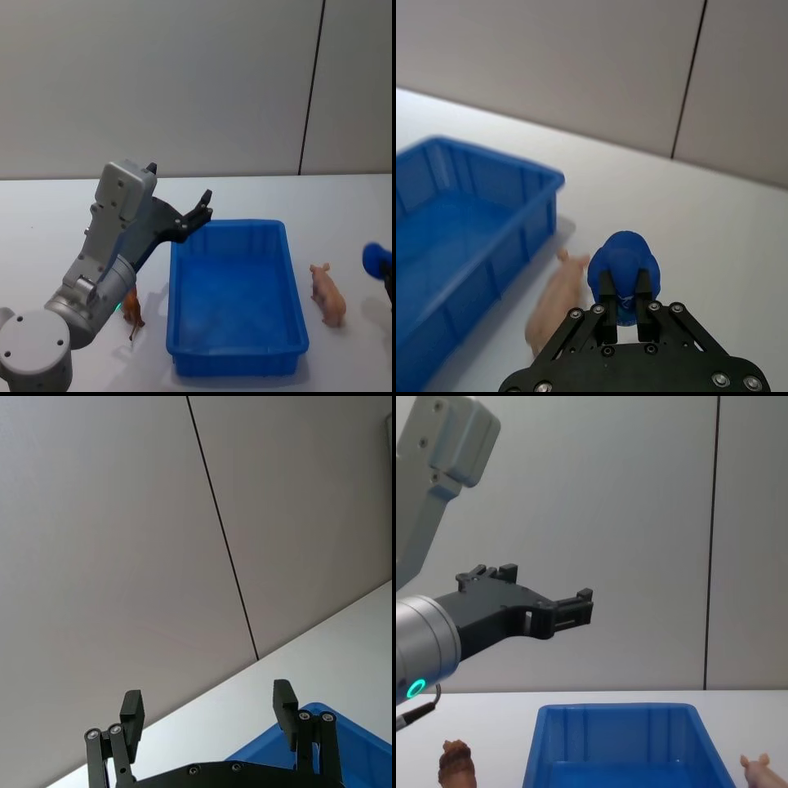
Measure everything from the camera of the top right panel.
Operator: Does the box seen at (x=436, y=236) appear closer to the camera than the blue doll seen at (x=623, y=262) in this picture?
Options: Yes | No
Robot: No
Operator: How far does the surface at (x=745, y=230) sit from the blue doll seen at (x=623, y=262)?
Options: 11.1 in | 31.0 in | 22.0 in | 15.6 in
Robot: 11.1 in
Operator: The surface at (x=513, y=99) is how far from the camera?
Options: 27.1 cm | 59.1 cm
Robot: 59.1 cm
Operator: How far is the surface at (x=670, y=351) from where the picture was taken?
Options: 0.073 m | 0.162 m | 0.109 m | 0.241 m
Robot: 0.109 m
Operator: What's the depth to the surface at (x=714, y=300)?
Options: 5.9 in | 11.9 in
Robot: 11.9 in
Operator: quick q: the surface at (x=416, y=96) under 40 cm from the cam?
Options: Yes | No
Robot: No
